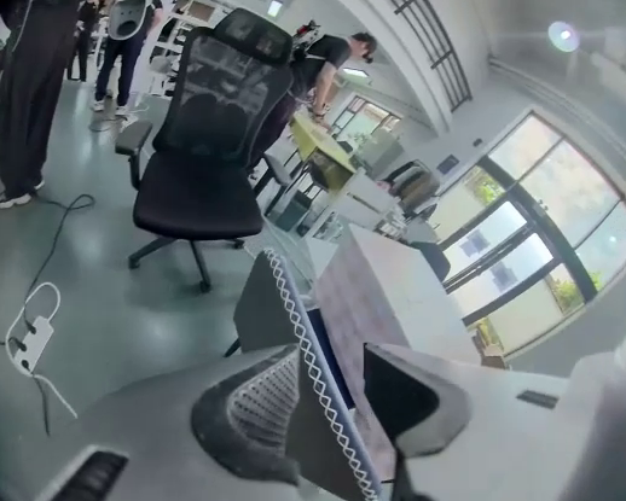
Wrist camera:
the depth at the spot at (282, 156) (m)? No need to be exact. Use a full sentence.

From the lens, the spot at (282, 156) is about 2.72 m away.

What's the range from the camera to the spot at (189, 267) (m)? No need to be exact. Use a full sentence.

From the viewpoint of this photo, the spot at (189, 267) is 0.90 m away.

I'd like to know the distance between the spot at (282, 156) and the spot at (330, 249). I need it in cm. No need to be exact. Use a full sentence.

The estimated distance from the spot at (330, 249) to the spot at (282, 156) is 233 cm.

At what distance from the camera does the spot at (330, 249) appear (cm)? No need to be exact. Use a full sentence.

The estimated depth of the spot at (330, 249) from the camera is 102 cm.

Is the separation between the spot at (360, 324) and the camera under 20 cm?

Nope

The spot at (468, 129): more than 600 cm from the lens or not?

Nope

